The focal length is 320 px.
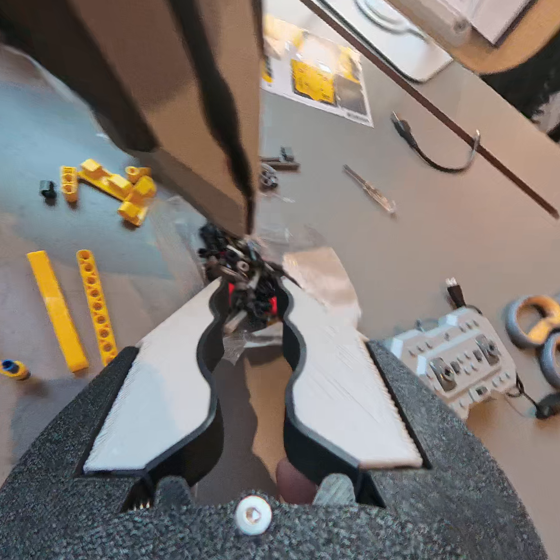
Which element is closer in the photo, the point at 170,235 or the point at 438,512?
the point at 438,512

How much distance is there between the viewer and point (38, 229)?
0.588 feet

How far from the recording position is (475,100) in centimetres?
49.0

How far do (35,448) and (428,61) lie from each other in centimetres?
58.4

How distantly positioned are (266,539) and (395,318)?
22.7cm

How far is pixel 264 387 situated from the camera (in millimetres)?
188

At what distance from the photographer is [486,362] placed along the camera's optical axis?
21.7 centimetres

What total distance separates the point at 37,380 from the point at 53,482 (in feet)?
0.399

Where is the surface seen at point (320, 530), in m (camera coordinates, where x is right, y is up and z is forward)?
(0.006, -0.040, 0.046)

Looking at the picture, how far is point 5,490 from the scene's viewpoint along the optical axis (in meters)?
0.051

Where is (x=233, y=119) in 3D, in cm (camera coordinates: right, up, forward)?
(-1.7, 5.8, 12.2)

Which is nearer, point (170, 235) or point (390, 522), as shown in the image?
point (390, 522)

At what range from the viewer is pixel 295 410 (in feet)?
0.236

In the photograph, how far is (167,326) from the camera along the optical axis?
0.326 ft

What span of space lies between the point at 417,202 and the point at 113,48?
0.307m

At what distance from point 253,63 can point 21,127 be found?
18.2cm

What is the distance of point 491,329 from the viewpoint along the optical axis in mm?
239

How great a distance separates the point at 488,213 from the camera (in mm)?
373

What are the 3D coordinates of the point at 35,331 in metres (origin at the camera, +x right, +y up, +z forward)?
(-0.128, -0.027, 0.154)

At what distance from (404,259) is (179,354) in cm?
24.7
